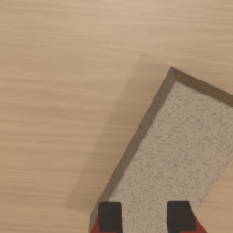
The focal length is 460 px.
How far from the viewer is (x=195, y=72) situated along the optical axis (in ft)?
0.874

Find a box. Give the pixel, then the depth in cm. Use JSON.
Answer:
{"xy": [174, 158], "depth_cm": 26.1}

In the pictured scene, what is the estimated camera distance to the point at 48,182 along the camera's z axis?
29.7 cm

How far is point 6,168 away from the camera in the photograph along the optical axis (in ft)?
0.962

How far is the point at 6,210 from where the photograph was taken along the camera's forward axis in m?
0.306

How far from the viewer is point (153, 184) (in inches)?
10.56

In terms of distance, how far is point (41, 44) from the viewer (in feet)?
0.852
